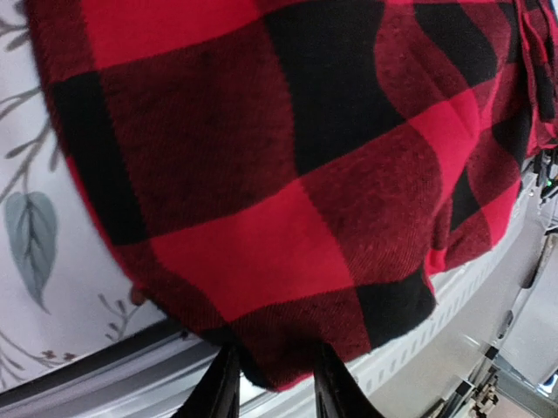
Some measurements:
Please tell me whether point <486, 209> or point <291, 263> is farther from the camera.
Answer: point <486, 209>
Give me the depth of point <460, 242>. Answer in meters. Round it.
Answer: 0.13 meters
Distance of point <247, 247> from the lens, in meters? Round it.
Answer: 0.07 meters
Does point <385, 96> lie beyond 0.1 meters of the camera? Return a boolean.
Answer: false
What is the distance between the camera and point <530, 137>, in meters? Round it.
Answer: 0.15 meters
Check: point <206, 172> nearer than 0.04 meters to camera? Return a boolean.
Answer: false
